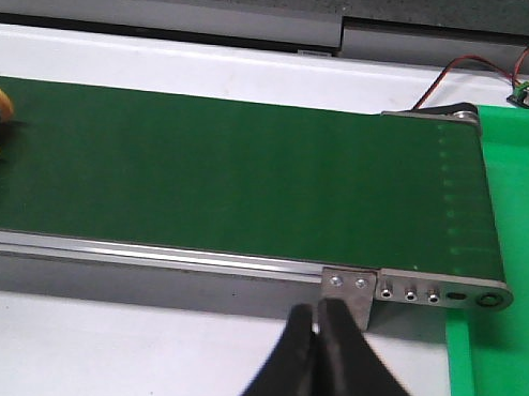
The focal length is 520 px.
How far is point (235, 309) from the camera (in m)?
0.366
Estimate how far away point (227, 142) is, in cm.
36.9
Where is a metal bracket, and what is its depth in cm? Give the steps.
Position in the image: (350, 286)
Edge pixels: (321, 294), (372, 301)
Apparent size = sqrt((372 - 321)**2 + (301 - 294)**2) = 51 px
True size ~ 3.2 cm
Depth = focal length * true size / apparent size = 520 * 3.2 / 51 = 32.6 cm
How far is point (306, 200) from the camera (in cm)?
34.0
